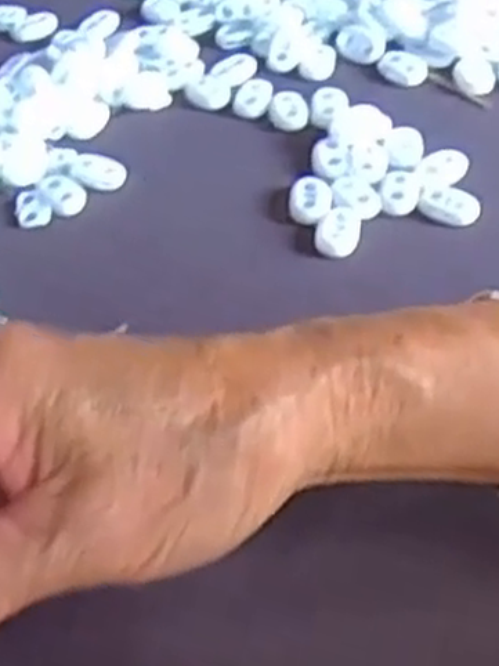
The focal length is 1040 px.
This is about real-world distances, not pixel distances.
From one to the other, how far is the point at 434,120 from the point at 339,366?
0.212 metres

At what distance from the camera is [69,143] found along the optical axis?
0.432m

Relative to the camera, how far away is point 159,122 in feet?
1.455

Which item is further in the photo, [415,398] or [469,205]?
[469,205]

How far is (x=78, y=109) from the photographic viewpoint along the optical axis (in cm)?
44.0

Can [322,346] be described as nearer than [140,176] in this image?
Yes

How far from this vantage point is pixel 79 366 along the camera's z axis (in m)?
0.241

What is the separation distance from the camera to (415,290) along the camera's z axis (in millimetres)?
385

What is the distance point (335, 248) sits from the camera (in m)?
0.389

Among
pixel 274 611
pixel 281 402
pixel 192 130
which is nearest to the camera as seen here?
pixel 281 402

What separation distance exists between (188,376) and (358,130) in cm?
21.1

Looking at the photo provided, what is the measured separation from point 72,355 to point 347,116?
8.89 inches

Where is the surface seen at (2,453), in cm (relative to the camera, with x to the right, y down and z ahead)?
(-5.7, 2.8, 23.8)

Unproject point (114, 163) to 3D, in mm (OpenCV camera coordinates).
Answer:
(-55, -70, 419)

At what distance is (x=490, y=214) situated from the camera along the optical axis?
0.400 metres

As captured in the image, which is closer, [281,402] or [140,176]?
[281,402]

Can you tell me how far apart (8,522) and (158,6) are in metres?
0.333

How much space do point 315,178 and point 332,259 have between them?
0.040 meters

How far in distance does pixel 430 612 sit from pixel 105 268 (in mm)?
170

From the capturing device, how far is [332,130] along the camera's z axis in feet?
1.401

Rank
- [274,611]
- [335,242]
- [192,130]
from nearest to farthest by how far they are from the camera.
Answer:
[274,611] < [335,242] < [192,130]

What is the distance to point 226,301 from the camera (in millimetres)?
385

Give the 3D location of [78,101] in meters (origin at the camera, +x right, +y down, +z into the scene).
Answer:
(-0.074, -0.101, 0.441)
